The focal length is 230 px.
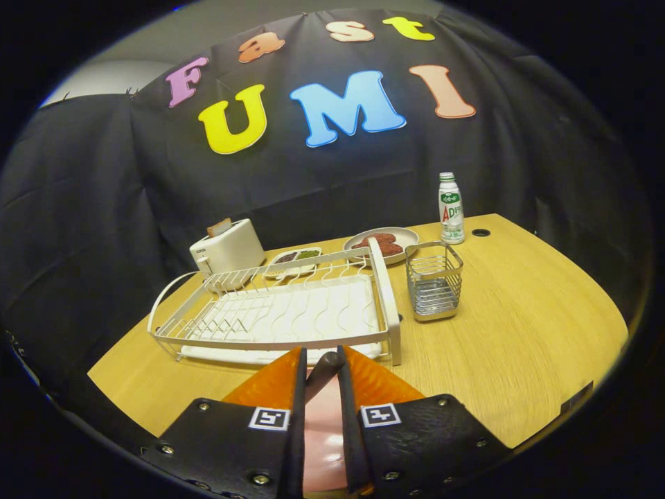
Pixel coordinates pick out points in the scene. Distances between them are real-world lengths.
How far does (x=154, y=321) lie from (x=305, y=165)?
2.395ft

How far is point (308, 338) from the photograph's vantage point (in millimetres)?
323

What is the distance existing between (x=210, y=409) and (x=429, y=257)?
508 mm

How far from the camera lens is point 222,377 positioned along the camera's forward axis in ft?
0.875

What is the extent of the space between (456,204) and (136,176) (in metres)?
1.236

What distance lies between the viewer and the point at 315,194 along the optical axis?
0.732 m

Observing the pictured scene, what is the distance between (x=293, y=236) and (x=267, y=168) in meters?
0.293

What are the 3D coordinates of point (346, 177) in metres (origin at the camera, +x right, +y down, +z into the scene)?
(0.047, -0.266, 0.694)

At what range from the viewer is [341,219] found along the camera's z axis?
2.477 feet

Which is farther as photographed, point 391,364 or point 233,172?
point 233,172

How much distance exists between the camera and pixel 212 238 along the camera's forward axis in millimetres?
545

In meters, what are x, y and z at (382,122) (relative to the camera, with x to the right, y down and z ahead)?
(0.164, -0.462, 0.600)

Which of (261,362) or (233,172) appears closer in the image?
(261,362)

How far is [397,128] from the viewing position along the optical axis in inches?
23.64

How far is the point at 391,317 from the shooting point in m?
0.209

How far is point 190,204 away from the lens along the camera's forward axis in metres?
0.795

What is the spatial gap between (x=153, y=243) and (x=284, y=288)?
0.802m

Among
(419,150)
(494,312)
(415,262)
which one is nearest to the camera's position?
(494,312)

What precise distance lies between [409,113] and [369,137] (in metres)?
0.173

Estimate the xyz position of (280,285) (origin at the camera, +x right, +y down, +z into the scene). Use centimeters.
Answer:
(-12.4, 9.9, 53.2)

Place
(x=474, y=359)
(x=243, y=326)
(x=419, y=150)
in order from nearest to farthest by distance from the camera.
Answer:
(x=474, y=359) → (x=243, y=326) → (x=419, y=150)

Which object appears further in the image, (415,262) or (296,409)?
(415,262)

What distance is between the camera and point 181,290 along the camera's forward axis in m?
0.661
